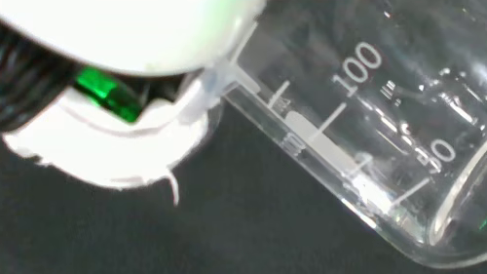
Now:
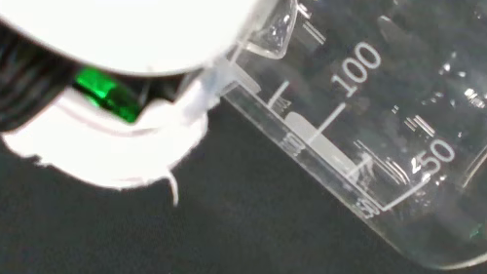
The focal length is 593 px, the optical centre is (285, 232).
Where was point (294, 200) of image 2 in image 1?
[300, 236]
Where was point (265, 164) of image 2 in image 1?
[267, 198]
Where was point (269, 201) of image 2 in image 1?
[272, 237]
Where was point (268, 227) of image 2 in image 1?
[271, 265]
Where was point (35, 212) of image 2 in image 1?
[22, 253]
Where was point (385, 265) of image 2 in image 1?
out of view
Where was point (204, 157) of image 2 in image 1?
[200, 193]
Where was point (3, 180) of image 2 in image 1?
out of view
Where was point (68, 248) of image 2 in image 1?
out of view
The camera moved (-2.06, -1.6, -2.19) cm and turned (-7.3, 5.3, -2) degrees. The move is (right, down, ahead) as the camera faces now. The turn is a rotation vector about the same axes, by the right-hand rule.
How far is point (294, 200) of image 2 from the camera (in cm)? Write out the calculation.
Same point in image 1: (300, 236)
Lens distortion: small
Without the rotation = (300, 236) rotated by (7.3, -5.3, 2) degrees = (246, 160)
Parallax in x = 246 - 294 = -48 px
Pixels from centre = 246 - 285 = -39 px
Depth = (focal length * move right - pixels from centre * move ahead) / parallax = (593 * (-2.06) - (-39) * (-2.19)) / (-48) = (-1221.58 - 85.41) / (-48) = -1306.99 / (-48) = 27.2 cm
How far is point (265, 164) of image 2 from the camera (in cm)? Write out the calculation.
Same point in image 1: (267, 198)
Lens distortion: small
Without the rotation = (267, 198) rotated by (7.3, -5.3, 2) degrees = (214, 119)
Parallax in x = 214 - 265 = -51 px
Pixels from centre = 214 - 285 = -71 px
Depth = (focal length * move right - pixels from centre * move ahead) / parallax = (593 * (-2.06) - (-71) * (-2.19)) / (-51) = (-1221.58 - 155.49) / (-51) = -1377.07 / (-51) = 27.0 cm
